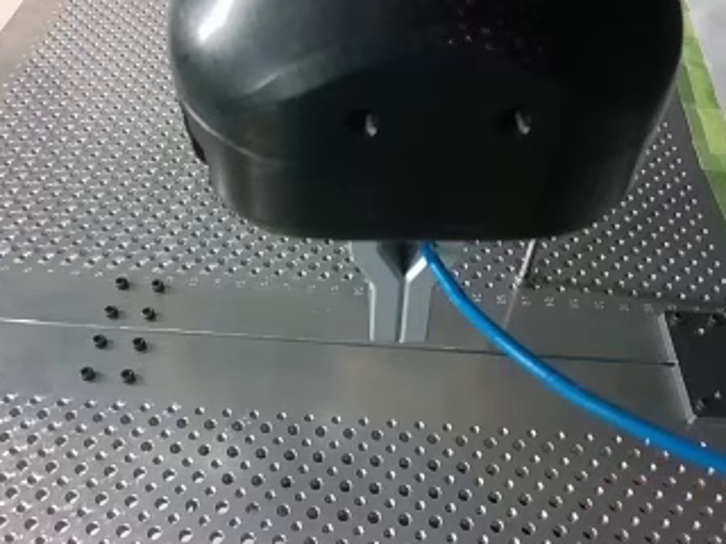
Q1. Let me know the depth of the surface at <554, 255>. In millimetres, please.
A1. roughly 615 mm

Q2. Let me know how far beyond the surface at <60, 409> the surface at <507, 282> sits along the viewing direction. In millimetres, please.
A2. roughly 98 mm

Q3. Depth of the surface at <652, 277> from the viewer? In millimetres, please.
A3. roughly 600 mm

